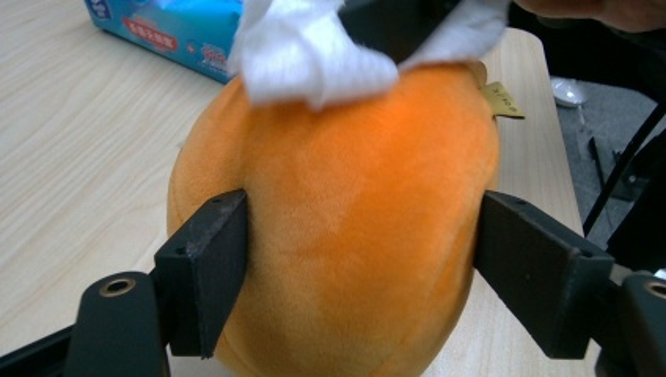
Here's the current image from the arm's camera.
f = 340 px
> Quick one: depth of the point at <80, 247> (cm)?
17.7 cm
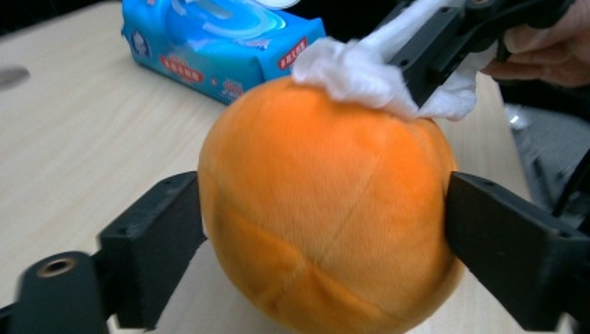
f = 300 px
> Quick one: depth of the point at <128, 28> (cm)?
31.6 cm
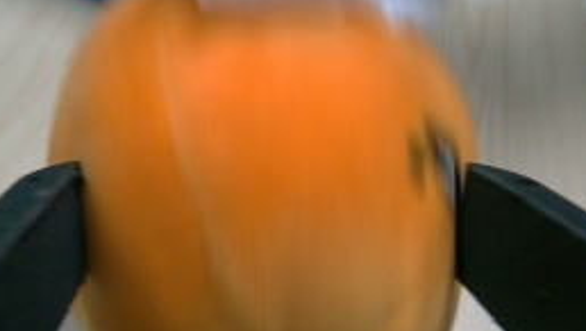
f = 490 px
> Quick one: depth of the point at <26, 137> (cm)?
21.9 cm
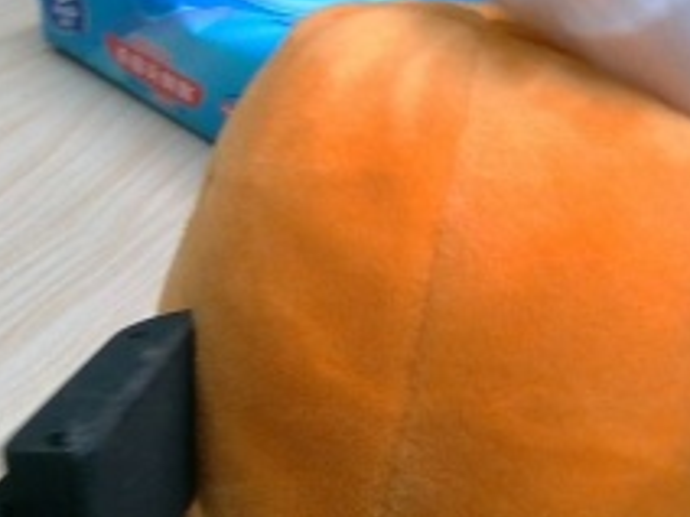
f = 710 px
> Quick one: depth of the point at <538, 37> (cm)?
7.9 cm
